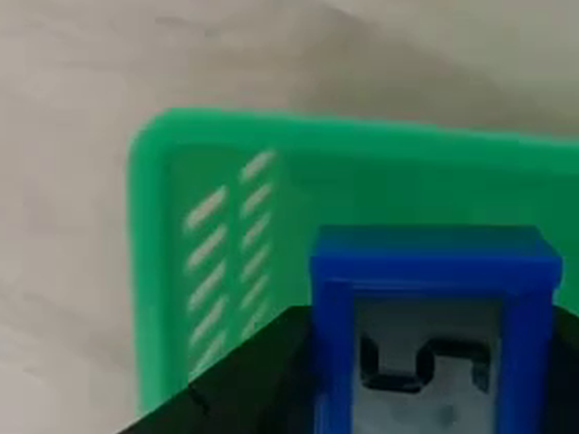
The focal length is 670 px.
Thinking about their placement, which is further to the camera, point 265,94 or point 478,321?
point 265,94

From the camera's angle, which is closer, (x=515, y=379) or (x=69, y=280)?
(x=515, y=379)

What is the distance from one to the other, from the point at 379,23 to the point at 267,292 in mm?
68

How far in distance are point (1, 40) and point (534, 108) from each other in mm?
114

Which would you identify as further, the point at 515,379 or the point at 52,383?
the point at 52,383

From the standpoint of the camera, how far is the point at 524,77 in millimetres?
134

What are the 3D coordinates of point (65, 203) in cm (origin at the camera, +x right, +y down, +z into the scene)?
(-5.1, -0.3, 16.1)

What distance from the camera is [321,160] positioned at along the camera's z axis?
0.148 m

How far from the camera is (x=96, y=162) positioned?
156 millimetres

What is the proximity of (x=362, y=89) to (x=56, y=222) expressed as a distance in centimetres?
7.9

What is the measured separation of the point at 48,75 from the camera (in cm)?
15.0

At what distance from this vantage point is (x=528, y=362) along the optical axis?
9.3cm

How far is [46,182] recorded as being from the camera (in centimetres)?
16.0

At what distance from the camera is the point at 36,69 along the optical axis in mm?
150

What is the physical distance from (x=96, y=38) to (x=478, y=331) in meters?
0.100

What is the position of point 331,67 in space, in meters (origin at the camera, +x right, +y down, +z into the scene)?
(0.009, -0.031, 0.140)

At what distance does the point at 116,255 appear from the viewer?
16.5 centimetres
